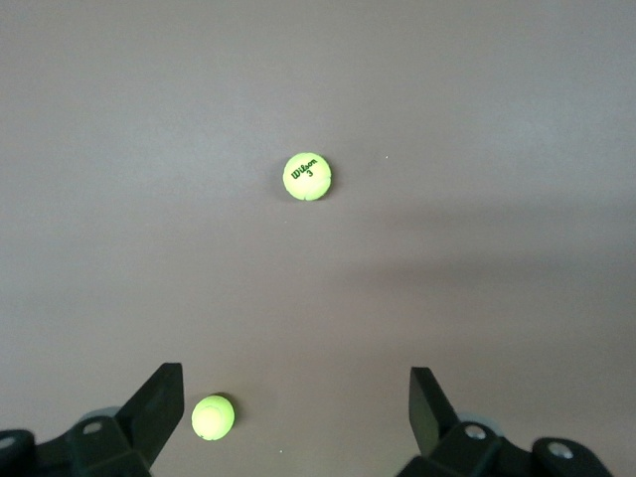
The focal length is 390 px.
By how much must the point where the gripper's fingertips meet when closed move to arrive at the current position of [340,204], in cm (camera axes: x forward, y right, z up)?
(43.4, 4.0, 12.2)

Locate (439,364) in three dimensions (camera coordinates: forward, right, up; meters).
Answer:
(0.634, 0.196, -0.200)

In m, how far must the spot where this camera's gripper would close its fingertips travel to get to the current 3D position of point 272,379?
0.518

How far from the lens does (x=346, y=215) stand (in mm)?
600

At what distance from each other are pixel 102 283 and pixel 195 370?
0.210 metres

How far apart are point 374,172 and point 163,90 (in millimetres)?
343

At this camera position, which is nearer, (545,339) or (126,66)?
(126,66)

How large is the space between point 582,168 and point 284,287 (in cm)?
49.2

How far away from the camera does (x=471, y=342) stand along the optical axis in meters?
0.626

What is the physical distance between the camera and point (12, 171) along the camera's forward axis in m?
0.609

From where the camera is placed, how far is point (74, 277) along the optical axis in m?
0.634

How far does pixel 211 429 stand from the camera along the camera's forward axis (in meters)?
0.602

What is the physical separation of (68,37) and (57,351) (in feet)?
1.665

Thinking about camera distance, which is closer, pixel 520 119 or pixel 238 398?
pixel 520 119

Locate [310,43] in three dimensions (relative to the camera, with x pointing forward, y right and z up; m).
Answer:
(0.562, -0.015, 0.293)

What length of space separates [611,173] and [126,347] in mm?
822

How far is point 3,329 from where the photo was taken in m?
0.653

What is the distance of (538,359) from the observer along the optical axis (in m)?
0.626

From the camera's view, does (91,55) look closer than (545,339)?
Yes

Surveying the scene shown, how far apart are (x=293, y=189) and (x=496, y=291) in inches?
14.13

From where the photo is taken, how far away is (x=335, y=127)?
0.580 metres

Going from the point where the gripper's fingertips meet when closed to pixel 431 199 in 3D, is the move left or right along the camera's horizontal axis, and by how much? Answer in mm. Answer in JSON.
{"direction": "right", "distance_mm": 180}

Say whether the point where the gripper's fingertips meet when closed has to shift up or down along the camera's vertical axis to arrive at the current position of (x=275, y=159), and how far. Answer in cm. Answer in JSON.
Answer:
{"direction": "up", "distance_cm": 19.0}

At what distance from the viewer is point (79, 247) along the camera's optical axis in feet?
2.051

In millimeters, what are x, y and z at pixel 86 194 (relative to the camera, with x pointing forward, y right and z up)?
(610, -374, 78)
